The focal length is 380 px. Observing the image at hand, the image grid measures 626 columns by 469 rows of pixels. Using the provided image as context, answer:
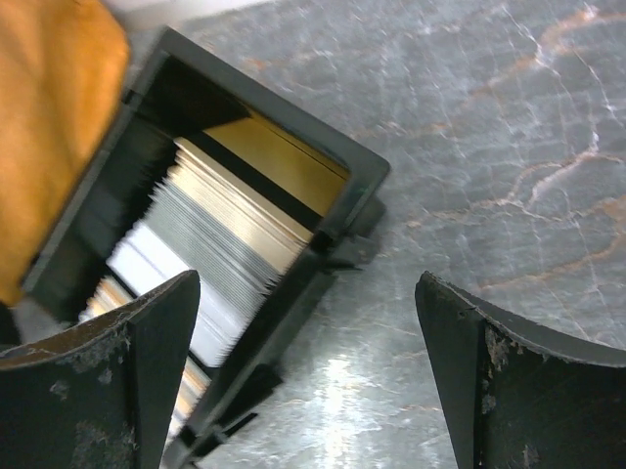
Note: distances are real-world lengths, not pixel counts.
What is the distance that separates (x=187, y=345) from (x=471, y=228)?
14.3 centimetres

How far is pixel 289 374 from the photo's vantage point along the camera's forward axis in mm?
215

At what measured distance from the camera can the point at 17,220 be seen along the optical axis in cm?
23.2

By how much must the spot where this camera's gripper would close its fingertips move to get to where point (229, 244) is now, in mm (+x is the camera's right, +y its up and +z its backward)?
(-37, 13, -33)

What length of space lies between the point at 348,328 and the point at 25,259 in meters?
0.21

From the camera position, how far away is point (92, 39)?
26.3cm

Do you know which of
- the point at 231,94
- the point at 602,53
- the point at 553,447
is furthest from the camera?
the point at 602,53

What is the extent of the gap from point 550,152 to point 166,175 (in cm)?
19.1

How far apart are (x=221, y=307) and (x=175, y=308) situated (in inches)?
2.23

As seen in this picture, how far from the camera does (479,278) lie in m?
0.19

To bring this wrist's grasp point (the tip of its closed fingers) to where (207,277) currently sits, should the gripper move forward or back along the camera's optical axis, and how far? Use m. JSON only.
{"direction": "forward", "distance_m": 0.035}

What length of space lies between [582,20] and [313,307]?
0.638 ft

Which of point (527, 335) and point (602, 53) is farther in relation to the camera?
point (602, 53)

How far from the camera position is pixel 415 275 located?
198mm

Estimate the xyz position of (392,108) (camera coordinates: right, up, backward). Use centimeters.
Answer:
(4.5, 7.0, -21.0)

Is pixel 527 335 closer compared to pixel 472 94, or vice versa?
pixel 527 335

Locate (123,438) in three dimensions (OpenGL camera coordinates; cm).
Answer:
(-4.4, -4.8, -9.0)

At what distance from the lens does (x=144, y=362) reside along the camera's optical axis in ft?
0.33

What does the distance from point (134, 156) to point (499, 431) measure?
0.18m

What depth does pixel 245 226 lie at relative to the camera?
0.589 feet

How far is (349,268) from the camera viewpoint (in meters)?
0.20

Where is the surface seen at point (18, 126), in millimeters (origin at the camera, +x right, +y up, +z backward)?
(-174, 65, -225)

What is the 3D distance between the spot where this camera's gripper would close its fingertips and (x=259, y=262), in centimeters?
3.4

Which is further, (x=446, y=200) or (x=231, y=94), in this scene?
(x=446, y=200)

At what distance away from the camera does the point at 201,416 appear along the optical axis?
145 millimetres

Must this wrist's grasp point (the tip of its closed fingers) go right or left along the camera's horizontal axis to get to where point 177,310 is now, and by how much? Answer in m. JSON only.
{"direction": "left", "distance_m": 0.042}

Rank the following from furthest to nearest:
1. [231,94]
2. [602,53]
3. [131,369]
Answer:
[602,53] → [231,94] → [131,369]
